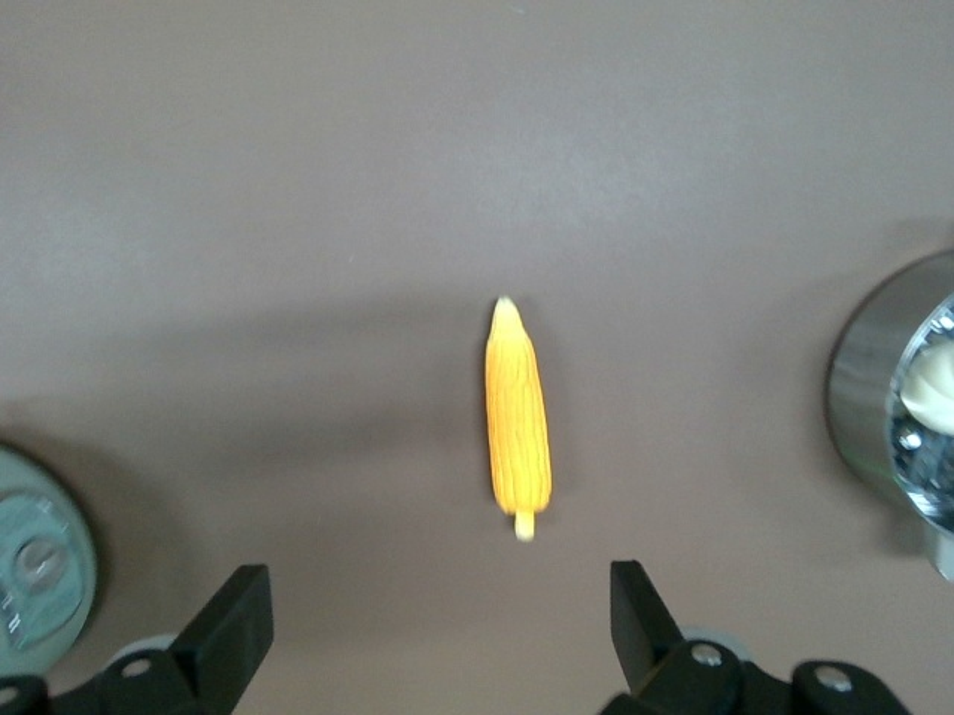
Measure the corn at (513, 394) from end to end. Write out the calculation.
Actual span ≈ 21.6 cm
Edges: (505, 298), (527, 540)
Span in the image = √((527 - 505)² + (540 - 298)²) = 243 px
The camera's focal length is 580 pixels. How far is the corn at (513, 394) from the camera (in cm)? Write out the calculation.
Depth = focal length · actual span / span in the image = 580 · 21.6 / 243 = 51.6 cm
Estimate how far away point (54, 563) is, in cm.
45.5
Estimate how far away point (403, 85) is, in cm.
45.3
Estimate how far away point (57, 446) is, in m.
0.51
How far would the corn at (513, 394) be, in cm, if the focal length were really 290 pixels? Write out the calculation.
Depth = focal length · actual span / span in the image = 290 · 21.6 / 243 = 25.8 cm
